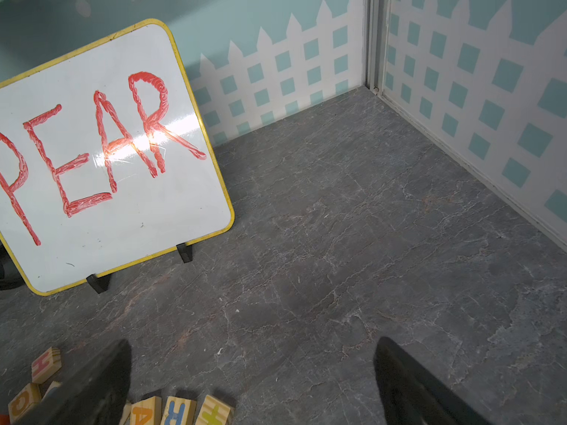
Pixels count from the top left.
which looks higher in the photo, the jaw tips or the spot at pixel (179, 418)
The jaw tips
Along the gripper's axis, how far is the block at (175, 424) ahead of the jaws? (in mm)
About 76 mm
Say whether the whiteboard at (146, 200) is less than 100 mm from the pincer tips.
No
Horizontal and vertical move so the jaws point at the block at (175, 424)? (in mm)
Left by 80 mm, down by 204 mm
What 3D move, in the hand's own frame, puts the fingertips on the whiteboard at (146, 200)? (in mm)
Left by 162 mm, down by 58 mm, forward by 278 mm
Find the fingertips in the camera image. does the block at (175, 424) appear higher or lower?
Lower
